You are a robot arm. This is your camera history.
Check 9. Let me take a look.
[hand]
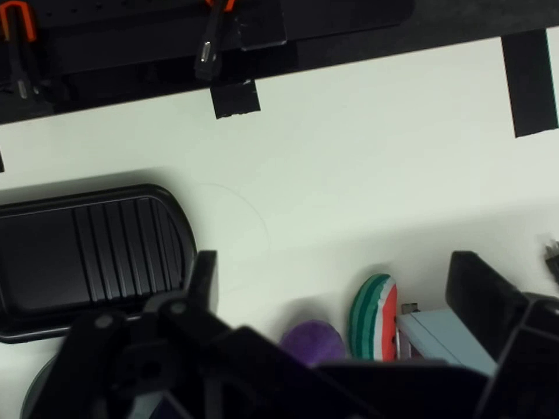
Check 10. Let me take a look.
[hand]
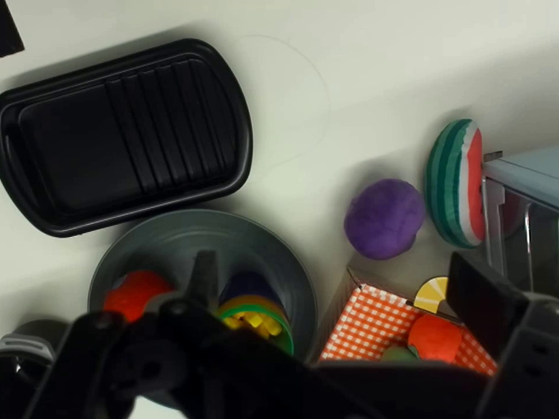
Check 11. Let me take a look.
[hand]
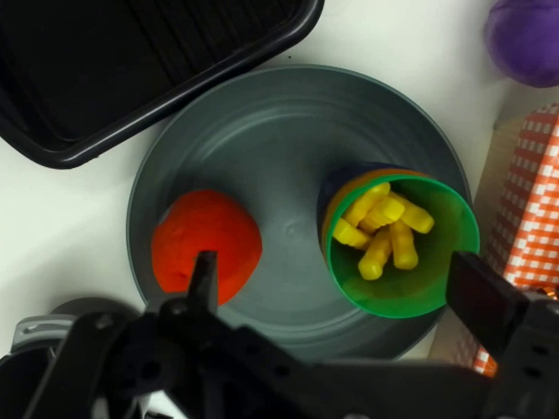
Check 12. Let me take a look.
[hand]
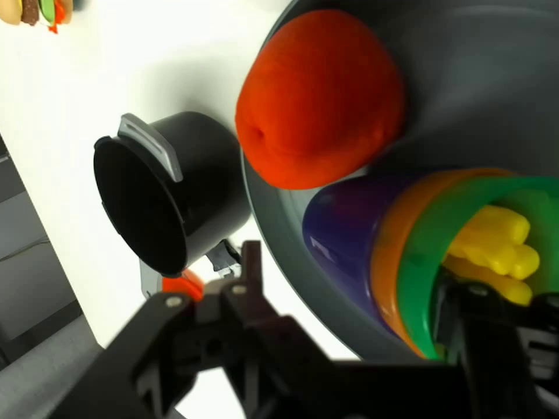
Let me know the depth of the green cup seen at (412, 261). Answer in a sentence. I'd say 0.155 m.
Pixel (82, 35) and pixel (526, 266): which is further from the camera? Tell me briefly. pixel (82, 35)
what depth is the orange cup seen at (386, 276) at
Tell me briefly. 0.165 m from the camera.
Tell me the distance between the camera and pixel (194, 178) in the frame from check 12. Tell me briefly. Roughly 0.290 m from the viewpoint.
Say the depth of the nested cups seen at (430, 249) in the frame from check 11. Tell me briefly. Looks like 0.265 m.
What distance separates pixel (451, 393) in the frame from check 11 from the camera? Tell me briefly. Looks like 0.089 m.
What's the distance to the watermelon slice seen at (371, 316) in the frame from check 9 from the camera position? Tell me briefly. Roughly 0.469 m.
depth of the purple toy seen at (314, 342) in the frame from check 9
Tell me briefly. Maybe 0.455 m.
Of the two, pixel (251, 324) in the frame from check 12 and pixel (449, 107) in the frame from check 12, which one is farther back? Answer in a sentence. The more distant is pixel (449, 107) in the frame from check 12.
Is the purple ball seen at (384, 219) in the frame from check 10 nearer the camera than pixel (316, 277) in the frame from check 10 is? yes
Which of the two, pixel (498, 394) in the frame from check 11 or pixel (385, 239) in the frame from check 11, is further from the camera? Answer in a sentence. It would be pixel (385, 239) in the frame from check 11.
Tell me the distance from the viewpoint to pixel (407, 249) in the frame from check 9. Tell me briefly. Roughly 0.508 m.
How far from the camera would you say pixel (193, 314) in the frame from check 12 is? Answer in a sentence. That's 0.117 m.
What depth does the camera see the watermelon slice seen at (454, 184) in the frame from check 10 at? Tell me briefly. 0.421 m from the camera.
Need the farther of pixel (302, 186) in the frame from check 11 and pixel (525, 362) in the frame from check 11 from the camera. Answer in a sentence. That's pixel (302, 186) in the frame from check 11.
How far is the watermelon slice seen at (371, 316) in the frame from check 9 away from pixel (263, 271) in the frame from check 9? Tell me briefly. 0.129 m
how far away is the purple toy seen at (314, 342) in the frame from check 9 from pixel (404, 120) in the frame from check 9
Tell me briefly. roughly 0.263 m
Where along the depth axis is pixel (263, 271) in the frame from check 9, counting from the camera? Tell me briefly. 0.497 m, roughly.
